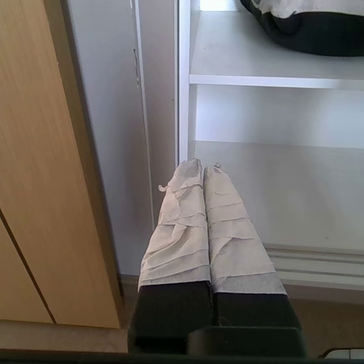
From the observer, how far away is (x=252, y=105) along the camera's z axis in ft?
3.46

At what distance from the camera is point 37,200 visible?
501mm

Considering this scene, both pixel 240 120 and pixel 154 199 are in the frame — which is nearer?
pixel 154 199

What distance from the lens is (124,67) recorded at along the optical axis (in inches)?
18.53

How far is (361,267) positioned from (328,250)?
8.3 centimetres

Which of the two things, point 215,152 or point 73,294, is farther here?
point 215,152

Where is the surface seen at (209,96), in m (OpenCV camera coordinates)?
(0.082, -0.267, 1.044)

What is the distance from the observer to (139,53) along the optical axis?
0.47m

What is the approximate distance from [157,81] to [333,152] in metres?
0.81

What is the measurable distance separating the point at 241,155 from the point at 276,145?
142 mm

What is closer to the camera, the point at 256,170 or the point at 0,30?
the point at 0,30

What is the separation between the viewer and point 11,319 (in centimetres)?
78.0

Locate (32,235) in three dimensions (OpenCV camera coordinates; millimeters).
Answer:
(-259, 92, 559)

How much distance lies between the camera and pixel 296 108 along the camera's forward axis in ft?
3.47

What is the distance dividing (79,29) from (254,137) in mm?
792

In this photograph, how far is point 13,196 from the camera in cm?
50.0

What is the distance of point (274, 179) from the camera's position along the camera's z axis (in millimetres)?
1018

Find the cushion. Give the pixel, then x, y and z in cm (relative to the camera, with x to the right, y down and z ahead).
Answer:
(349,31), at (29.3, -26.5, 59.7)
